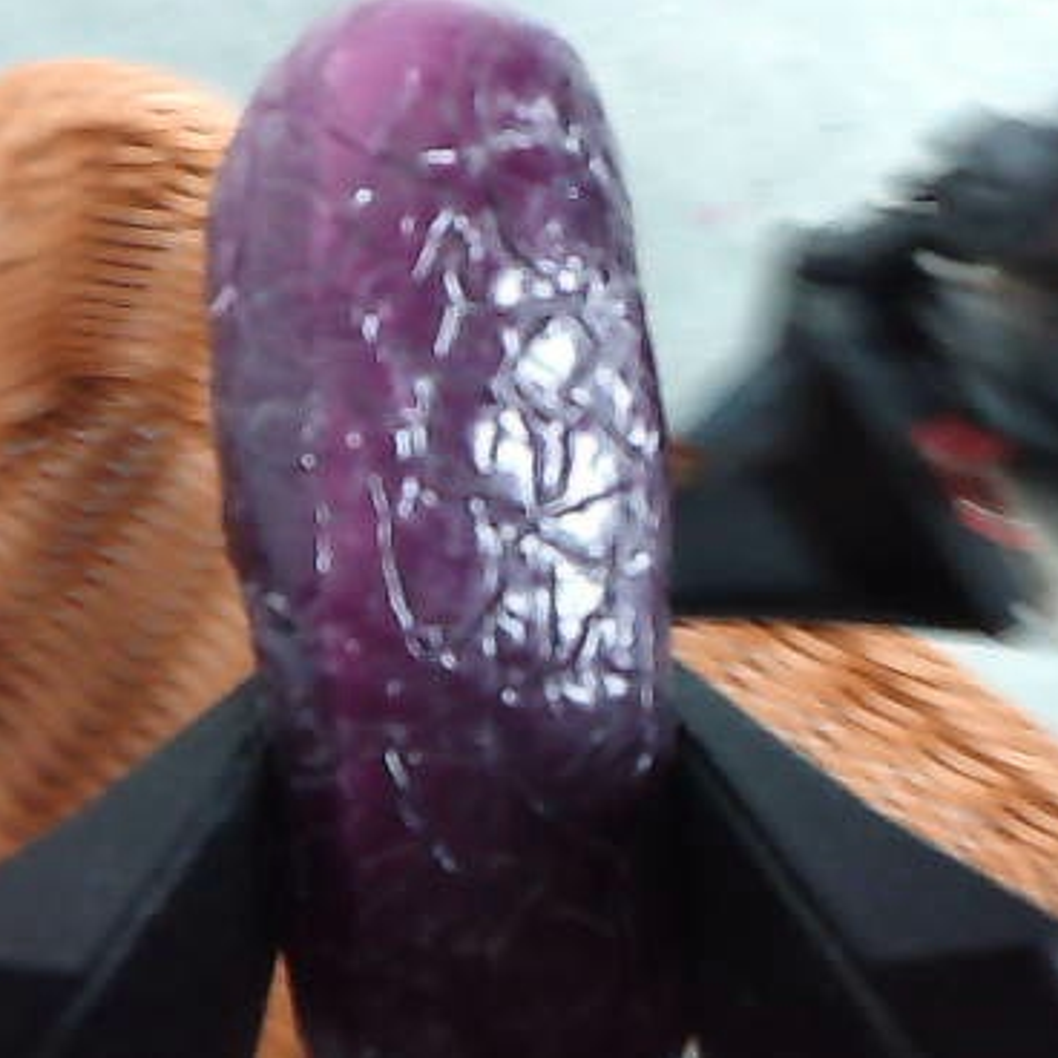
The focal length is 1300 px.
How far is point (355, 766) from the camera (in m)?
0.091
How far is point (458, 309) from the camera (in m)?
0.093
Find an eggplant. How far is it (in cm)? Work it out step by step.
Pixel: (441, 432)
Endpoints: (240, 577), (667, 546)
Size in pixels = √((667 - 240)² + (577 - 546)²) = 428 px
Real size ≈ 3.2 cm
Distance = focal length × real size / size in pixels = 1300 × 3.2 / 428 = 9.7 cm
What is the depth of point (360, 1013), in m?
0.076
